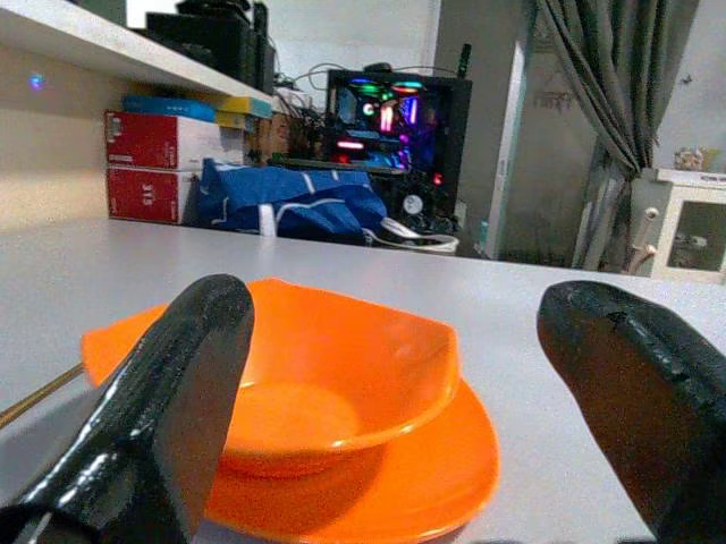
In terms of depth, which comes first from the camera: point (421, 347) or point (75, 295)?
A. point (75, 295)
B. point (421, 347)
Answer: B
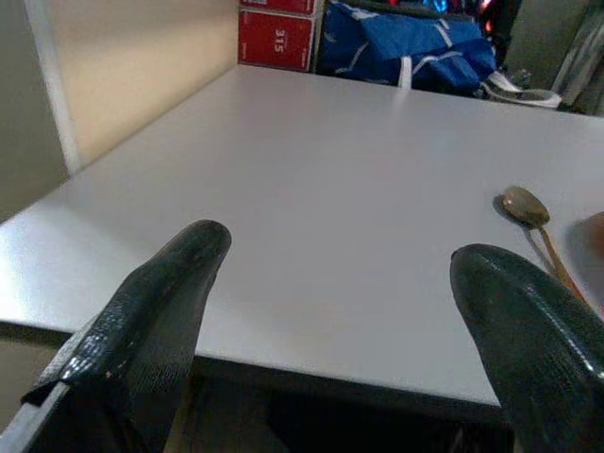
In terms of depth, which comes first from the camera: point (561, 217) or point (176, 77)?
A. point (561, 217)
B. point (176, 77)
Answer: A
